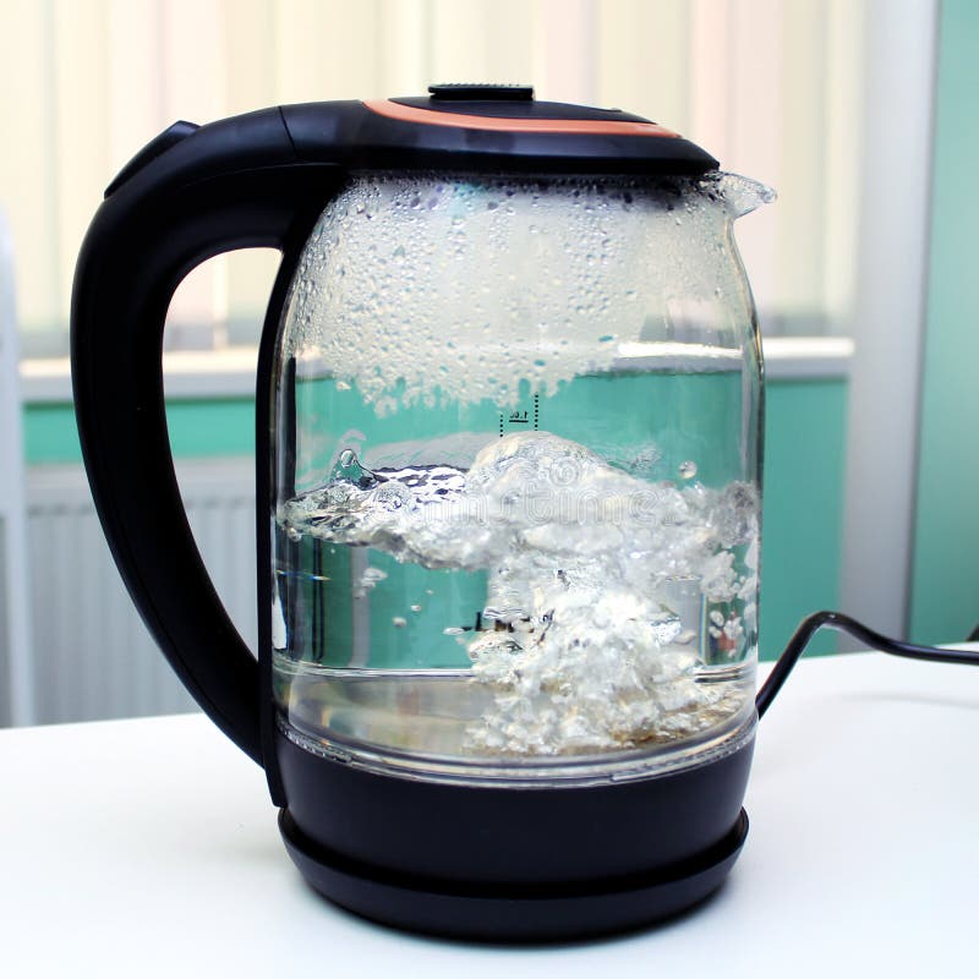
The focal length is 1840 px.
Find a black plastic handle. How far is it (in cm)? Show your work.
Position in the image: (125, 373)
Edges: (189, 124), (218, 726)
Apparent span = sqrt((218 - 189)^2 + (726 - 124)^2) = 603 px
True span: about 18.2 cm
Depth = focal length * true span / apparent span = 1840 * 18.2 / 603 = 55.5 cm
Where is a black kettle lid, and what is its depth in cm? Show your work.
Position in the image: (492, 135)
Edges: (286, 124), (716, 160)
Apparent span = sqrt((716 - 286)^2 + (160 - 124)^2) = 432 px
True span: about 12.4 cm
Depth = focal length * true span / apparent span = 1840 * 12.4 / 432 = 52.8 cm
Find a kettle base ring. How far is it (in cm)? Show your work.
Position in the image: (514, 901)
Edges: (308, 882), (716, 890)
Apparent span = sqrt((716 - 308)^2 + (890 - 882)^2) = 408 px
True span: about 11.7 cm
Depth = focal length * true span / apparent span = 1840 * 11.7 / 408 = 52.8 cm
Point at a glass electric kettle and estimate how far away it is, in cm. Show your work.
Position in the image: (458, 496)
Edges: (360, 104), (574, 930)
Apparent span = sqrt((574 - 360)^2 + (930 - 104)^2) = 853 px
True span: about 25.1 cm
Depth = focal length * true span / apparent span = 1840 * 25.1 / 853 = 54.1 cm
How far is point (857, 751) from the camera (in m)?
0.699
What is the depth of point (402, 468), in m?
0.544
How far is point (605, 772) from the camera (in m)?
0.531
